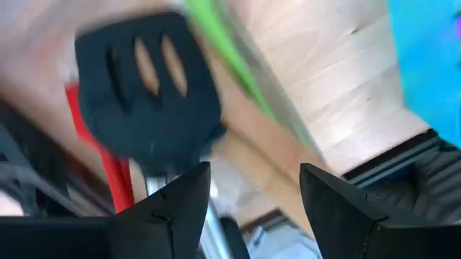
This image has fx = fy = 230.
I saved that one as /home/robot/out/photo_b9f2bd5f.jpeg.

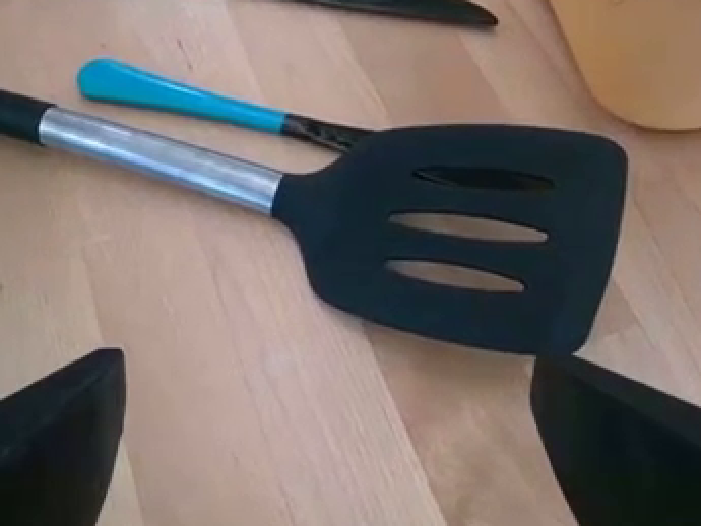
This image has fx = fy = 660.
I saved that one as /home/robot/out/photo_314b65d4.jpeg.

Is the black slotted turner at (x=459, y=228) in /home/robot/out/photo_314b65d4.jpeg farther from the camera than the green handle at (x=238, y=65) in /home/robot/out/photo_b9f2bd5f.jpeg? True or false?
True.
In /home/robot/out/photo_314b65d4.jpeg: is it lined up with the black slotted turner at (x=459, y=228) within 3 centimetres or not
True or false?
False.
